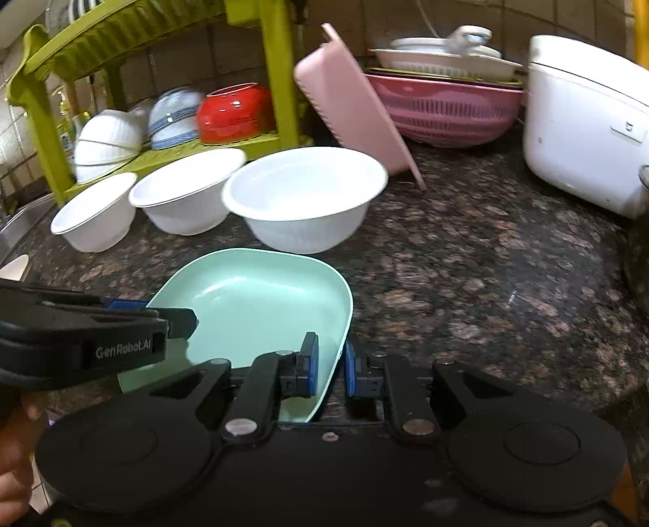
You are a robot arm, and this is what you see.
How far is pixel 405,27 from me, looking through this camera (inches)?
approx. 17.8 in

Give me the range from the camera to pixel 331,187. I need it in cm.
approx. 28.7 cm

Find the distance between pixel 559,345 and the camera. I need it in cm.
approx. 15.9 cm

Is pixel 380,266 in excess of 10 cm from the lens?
yes

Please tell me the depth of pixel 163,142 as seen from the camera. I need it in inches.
approx. 15.6 in

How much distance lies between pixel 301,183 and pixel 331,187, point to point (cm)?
approx. 3.1 cm

